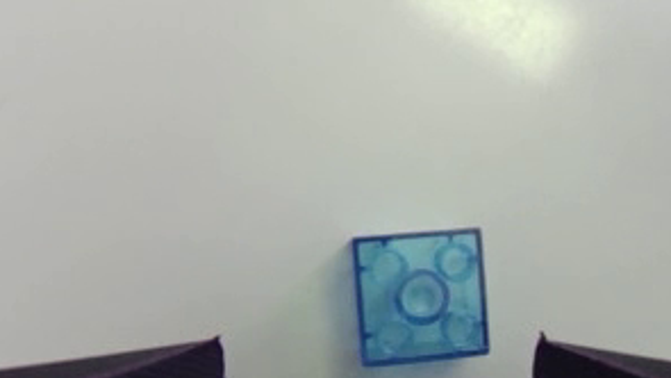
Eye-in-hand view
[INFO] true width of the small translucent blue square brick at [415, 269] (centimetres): 3.0
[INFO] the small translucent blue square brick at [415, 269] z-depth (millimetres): 121
